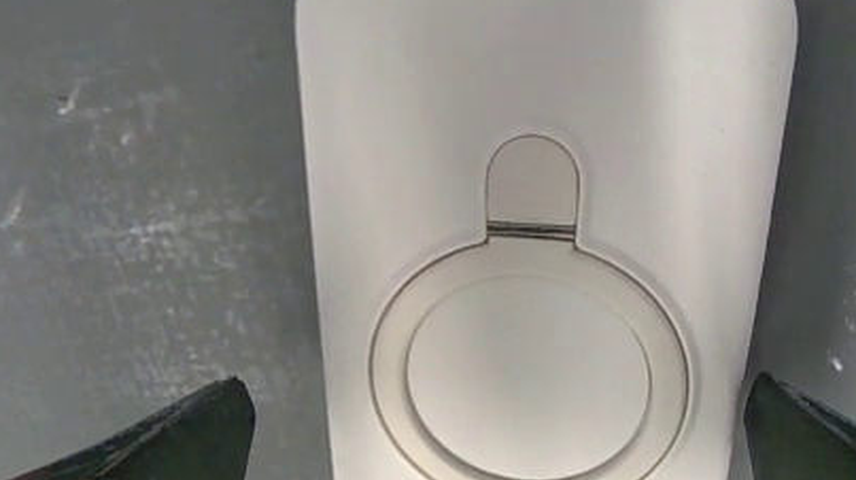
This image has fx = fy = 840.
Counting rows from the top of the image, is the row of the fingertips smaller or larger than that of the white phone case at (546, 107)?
larger
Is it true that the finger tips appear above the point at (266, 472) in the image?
yes
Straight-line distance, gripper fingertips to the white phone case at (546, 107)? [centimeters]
approx 5.2 cm
